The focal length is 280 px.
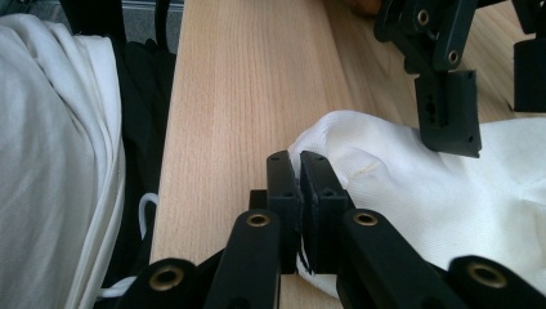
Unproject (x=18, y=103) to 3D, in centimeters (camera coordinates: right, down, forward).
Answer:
(-11.5, -2.3, 12.6)

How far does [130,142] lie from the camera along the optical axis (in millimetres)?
173

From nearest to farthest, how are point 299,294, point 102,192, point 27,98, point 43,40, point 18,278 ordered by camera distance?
point 299,294 → point 18,278 → point 27,98 → point 102,192 → point 43,40

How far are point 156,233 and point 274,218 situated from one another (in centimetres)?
6.5

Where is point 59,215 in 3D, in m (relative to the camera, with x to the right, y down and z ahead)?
(-0.097, 0.028, 0.127)

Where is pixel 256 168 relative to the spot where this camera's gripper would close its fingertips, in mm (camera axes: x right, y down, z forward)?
(-16, 0, 19)

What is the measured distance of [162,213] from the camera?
11.6 centimetres

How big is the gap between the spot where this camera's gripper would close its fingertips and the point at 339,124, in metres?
0.026

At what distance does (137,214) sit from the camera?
163 millimetres

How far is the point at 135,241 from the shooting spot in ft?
0.527

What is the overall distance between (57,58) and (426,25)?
20.7 centimetres

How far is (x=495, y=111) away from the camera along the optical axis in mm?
168

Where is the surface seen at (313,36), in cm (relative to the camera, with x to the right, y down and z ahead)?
(2.7, -7.6, 18.1)

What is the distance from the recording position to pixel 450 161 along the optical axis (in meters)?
0.137

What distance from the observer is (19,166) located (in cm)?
11.6

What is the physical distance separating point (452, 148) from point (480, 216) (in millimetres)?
37

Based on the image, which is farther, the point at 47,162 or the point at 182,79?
the point at 182,79

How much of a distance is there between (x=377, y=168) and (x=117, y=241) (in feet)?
0.466

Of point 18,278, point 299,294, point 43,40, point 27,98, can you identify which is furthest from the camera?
point 43,40

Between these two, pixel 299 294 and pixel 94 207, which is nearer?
pixel 299 294

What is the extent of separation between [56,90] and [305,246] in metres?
0.171

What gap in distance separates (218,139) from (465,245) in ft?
0.357

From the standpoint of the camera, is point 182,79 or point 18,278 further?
point 182,79

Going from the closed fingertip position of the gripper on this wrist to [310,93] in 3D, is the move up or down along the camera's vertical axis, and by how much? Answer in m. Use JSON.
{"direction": "up", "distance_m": 0.041}

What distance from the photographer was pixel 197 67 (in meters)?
0.157

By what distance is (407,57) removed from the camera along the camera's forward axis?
0.124 m

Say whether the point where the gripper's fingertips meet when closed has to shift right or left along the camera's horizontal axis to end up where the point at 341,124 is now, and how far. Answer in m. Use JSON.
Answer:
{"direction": "right", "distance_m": 0.019}
